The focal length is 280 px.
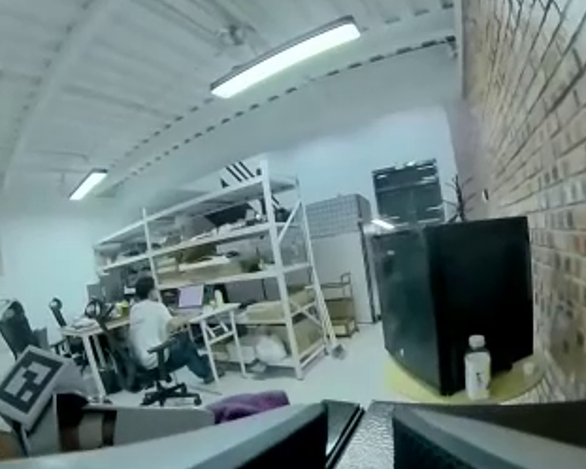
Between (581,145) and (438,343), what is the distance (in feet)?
1.93

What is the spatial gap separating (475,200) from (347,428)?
3.02 meters

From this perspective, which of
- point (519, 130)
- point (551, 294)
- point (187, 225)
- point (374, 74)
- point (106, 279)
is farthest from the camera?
point (106, 279)

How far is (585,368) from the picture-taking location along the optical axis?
398 millimetres

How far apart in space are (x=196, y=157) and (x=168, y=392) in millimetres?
2882

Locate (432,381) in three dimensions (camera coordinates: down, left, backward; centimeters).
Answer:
(42.2, -38.9, -67.8)

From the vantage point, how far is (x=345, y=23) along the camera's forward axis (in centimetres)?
155.9

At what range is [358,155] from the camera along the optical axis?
3.95 meters

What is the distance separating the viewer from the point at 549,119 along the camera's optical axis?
1.735 feet

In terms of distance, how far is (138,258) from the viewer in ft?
11.94

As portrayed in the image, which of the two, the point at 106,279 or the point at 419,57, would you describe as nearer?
the point at 419,57

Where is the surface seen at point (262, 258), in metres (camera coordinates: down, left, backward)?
(0.248, 0.313, -2.944)

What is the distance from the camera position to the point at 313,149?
165.00 inches

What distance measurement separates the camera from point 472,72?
1.52m

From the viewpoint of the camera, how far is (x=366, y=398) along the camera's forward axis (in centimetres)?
187.5

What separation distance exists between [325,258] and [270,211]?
1633 mm

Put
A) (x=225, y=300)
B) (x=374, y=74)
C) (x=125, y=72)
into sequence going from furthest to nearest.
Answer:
(x=225, y=300)
(x=374, y=74)
(x=125, y=72)

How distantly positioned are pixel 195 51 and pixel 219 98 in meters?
0.86

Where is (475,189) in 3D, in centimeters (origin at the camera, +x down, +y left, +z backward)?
(-51.1, -184.4, -252.2)

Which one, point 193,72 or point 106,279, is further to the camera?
point 106,279

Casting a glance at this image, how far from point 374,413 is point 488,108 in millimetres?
1705

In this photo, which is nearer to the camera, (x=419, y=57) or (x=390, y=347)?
(x=390, y=347)

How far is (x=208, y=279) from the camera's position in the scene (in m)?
2.98
